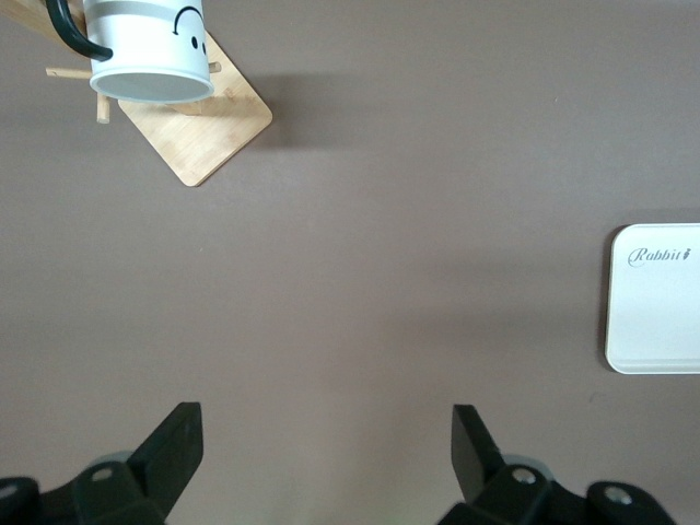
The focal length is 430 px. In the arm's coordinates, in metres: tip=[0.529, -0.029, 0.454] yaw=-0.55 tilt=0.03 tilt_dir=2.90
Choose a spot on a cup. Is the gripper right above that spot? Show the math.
Cup: pixel (144, 46)
Where the gripper would land: (354, 279)
Offset right in the picture ≈ -0.142 m
Offset up in the picture ≈ 0.211 m
Picture right, in the arm's axes = (cos(yaw), sin(yaw)) = (cos(-0.55), sin(-0.55)) = (0.853, -0.523)
Picture up, in the arm's axes = (-sin(yaw), cos(yaw)) = (0.523, 0.853)
Move = offset right × picture right + offset up × picture up = -0.142 × (0.853, -0.523) + 0.211 × (0.523, 0.853) = (-0.011, 0.254) m
Goal = tip + move = (0.529, -0.029) + (-0.011, 0.254) = (0.518, 0.225) m
Length of the move = √((-0.011)² + 0.254²) = 0.254 m
Lined up (within 0.02 m)? 0.254 ≥ 0.02, so no
